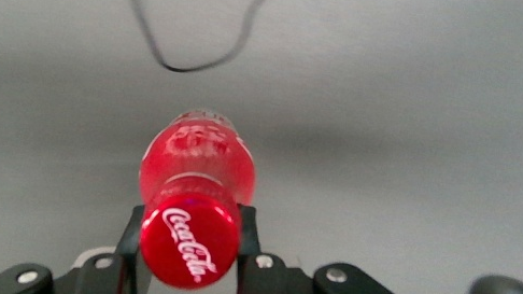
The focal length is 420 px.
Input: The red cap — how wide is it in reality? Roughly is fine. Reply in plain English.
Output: Somewhere near 24 mm.
